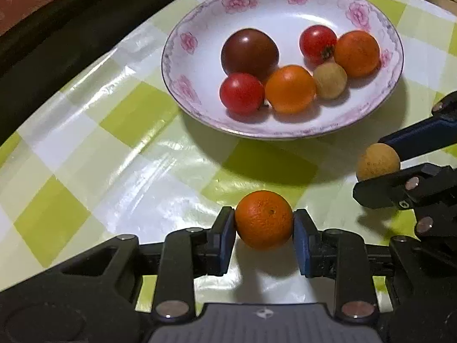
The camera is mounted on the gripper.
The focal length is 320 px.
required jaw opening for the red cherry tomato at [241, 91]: 3 cm
